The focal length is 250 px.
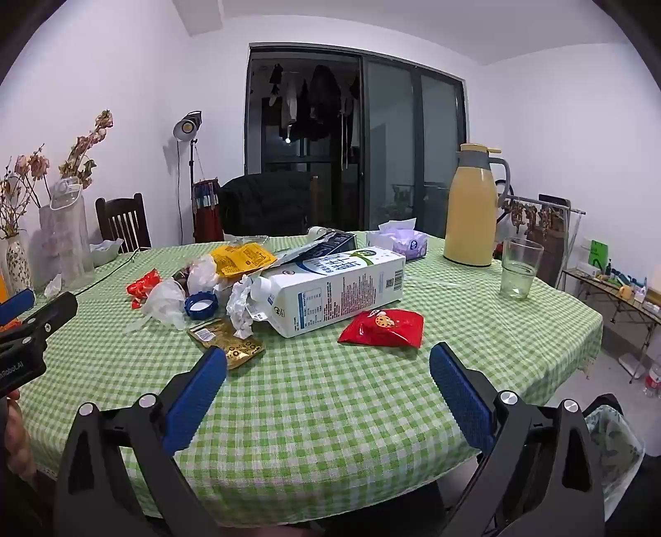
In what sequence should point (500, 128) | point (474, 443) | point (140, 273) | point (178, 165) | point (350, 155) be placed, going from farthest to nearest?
1. point (350, 155)
2. point (500, 128)
3. point (178, 165)
4. point (140, 273)
5. point (474, 443)

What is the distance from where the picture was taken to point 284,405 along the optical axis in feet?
0.656

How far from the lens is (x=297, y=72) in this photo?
7.953 feet

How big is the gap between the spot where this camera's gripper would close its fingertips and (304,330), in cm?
18.6

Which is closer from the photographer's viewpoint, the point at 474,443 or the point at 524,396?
the point at 474,443

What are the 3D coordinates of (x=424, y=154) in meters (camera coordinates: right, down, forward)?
(0.974, -1.223, 2.269)

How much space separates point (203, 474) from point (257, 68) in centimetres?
348.2

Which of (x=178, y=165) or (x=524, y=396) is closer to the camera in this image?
(x=524, y=396)

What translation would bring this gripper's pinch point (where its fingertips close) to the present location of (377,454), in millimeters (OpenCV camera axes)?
(35, 98, 24)

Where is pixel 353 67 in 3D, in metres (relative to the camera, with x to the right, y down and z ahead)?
(0.282, -2.354, 2.182)

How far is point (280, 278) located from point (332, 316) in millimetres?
84

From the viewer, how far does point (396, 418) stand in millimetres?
184

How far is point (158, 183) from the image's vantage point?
1.412m

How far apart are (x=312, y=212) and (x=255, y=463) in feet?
4.116

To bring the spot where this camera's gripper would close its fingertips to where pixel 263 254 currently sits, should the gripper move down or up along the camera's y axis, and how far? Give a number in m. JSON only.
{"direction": "up", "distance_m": 0.066}

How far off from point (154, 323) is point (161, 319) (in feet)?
0.063

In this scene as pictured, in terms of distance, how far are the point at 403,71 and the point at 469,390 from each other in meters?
2.890

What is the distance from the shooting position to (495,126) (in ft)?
7.037

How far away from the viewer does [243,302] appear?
0.975ft

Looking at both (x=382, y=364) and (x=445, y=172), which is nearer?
(x=382, y=364)

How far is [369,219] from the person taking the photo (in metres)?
2.377

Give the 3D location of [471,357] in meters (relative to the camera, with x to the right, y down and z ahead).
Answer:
(0.164, 0.096, 0.250)

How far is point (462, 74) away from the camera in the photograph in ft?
6.364

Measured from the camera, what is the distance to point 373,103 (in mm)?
1989

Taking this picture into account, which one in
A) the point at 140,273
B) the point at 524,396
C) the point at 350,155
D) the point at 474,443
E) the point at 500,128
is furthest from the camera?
the point at 350,155

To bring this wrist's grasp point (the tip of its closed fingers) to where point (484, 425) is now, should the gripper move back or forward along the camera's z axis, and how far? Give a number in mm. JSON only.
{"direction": "back", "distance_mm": 71}

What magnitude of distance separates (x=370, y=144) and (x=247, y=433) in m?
2.411
